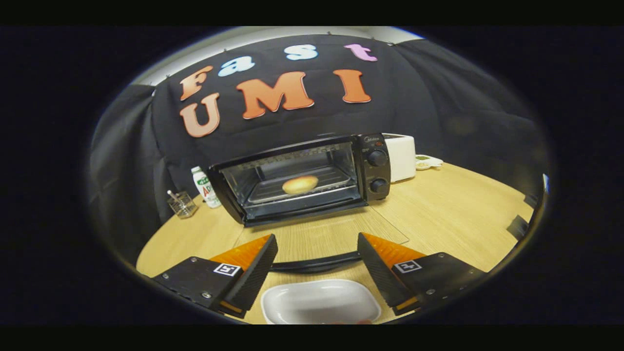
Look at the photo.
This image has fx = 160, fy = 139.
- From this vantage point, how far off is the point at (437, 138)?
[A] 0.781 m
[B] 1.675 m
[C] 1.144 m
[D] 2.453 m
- A
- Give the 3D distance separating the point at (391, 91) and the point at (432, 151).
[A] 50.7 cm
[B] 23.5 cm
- A
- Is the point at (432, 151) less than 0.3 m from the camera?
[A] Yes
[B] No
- B
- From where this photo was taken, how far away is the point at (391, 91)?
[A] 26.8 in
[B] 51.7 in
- A
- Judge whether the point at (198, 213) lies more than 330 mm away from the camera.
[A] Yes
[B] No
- A
